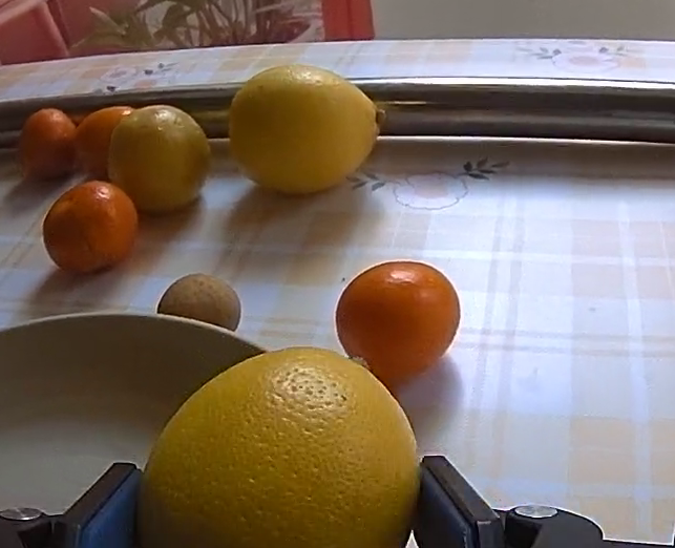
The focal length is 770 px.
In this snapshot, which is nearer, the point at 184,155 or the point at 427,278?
the point at 427,278

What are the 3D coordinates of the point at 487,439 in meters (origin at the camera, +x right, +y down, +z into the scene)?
(0.044, 0.048, 0.222)

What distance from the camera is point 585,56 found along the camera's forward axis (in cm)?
43.8

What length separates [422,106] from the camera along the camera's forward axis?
354 mm

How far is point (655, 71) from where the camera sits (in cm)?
41.0

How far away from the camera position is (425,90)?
35.3 centimetres

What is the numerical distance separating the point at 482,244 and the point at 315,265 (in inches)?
2.55

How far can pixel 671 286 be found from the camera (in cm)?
26.4

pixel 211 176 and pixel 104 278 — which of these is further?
pixel 211 176

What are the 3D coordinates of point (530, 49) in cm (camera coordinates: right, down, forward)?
(11.9, -13.7, 45.6)

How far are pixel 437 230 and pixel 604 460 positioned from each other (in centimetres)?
12.7

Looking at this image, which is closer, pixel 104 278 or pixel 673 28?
pixel 104 278

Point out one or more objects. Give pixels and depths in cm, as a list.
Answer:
- yellow orange [280, 492]: 11.5 cm

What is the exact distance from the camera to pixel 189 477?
119 millimetres

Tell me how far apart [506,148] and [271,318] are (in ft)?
0.480

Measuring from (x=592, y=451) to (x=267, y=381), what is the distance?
0.410ft

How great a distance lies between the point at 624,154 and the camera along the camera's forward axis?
338mm

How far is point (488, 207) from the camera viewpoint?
0.318 meters
